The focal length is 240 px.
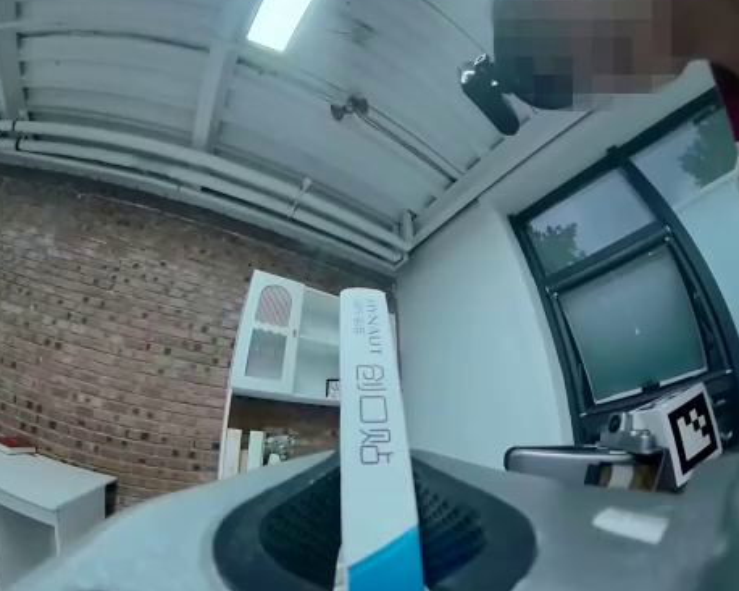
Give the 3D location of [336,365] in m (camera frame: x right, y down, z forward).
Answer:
(-0.223, 0.474, 1.587)

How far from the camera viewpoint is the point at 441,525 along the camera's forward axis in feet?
0.18

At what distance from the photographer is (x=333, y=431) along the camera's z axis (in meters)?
1.41

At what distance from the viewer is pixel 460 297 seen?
1.67 m

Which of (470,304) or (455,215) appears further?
(455,215)

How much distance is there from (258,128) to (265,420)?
6.413ft

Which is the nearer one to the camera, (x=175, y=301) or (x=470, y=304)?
(x=175, y=301)

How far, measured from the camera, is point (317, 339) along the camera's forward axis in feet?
4.38

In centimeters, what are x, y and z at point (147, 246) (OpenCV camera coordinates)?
(-143.1, -37.6, 125.1)

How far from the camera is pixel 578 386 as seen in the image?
1.09 meters

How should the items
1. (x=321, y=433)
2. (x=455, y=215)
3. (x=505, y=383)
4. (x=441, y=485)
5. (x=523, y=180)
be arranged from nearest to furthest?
(x=441, y=485) → (x=505, y=383) → (x=321, y=433) → (x=523, y=180) → (x=455, y=215)

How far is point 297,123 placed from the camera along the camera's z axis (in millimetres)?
1507

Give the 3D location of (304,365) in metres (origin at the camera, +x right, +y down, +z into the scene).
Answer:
(-0.414, 0.440, 1.457)

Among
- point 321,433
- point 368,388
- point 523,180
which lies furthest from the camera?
point 523,180

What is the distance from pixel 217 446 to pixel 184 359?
1.722ft

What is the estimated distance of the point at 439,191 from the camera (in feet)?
6.64

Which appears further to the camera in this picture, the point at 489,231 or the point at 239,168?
the point at 489,231

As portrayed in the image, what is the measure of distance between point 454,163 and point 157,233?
7.240 feet

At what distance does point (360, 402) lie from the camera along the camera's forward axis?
8.6cm

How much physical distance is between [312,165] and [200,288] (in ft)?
4.01

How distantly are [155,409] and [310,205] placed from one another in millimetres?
1581

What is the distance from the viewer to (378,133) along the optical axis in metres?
1.59

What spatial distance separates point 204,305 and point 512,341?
1835 mm
